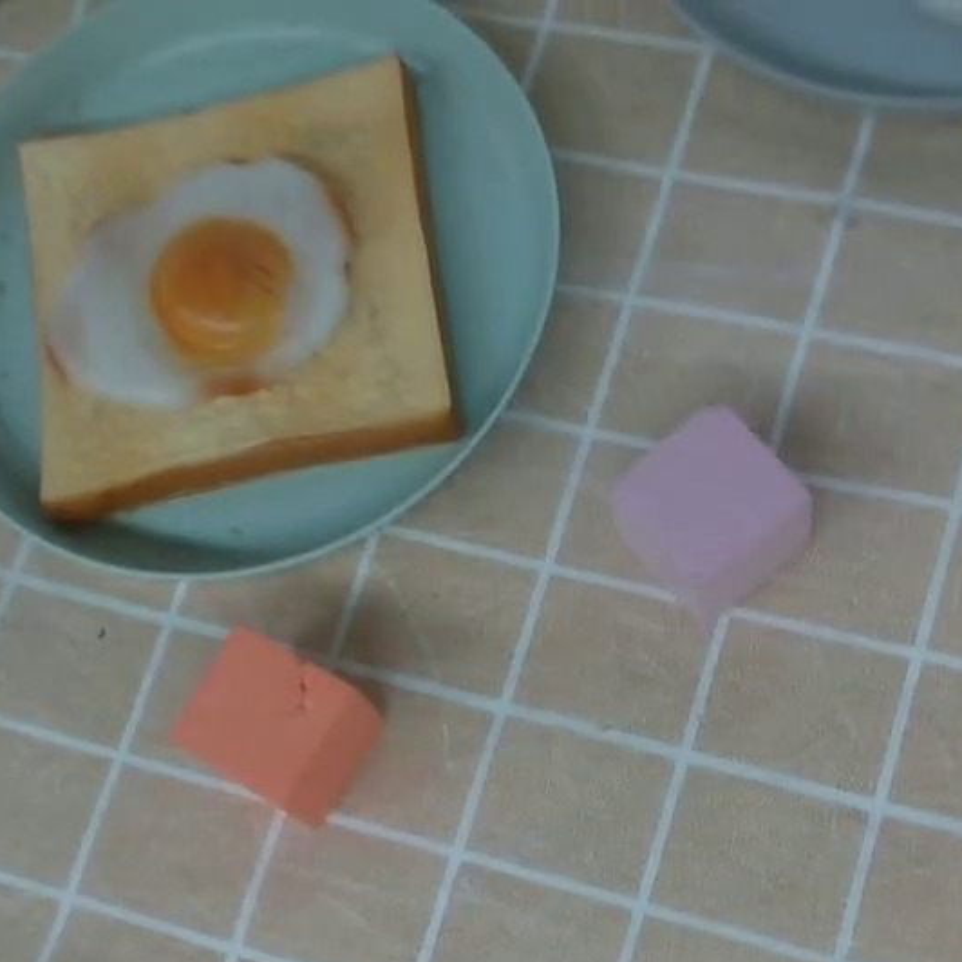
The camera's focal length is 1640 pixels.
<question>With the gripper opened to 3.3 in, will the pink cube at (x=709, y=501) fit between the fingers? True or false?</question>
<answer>True</answer>
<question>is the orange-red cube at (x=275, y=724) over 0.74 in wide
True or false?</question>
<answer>True</answer>
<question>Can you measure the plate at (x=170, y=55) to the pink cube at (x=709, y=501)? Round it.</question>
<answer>Around 9 in</answer>
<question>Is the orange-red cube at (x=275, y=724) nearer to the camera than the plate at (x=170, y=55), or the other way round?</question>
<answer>The orange-red cube</answer>
